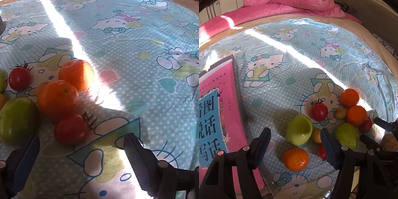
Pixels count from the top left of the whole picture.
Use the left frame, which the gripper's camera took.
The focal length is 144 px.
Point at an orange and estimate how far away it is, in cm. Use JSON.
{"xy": [57, 100], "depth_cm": 12.8}
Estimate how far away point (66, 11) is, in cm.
32.2
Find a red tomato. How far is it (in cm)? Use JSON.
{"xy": [70, 129], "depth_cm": 11.7}
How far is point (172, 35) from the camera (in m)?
0.236
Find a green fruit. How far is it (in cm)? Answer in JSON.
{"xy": [17, 119], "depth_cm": 11.9}
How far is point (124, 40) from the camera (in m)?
0.218
